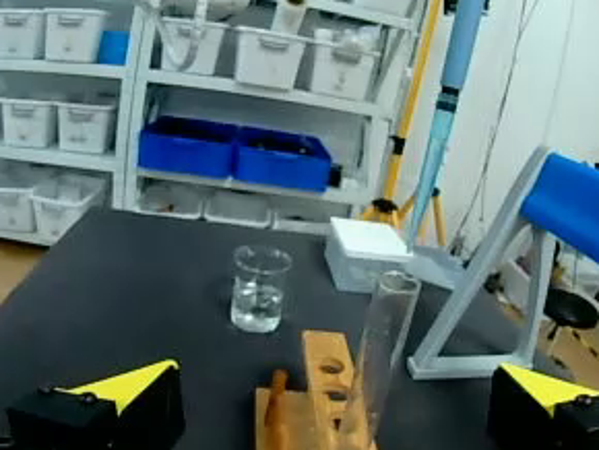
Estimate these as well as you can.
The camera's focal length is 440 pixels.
Prompt: which one is more distant the spot at pixel 118,248 or the spot at pixel 38,126
Response: spot at pixel 38,126

Prompt: Is the spot at pixel 120,42 out past 1 m from the camera? Return a boolean.
Response: true

Prompt: What is the distance between the camera and the spot at pixel 509,102 (m)? Roughly is fine. Just the number.
Response: 2.5

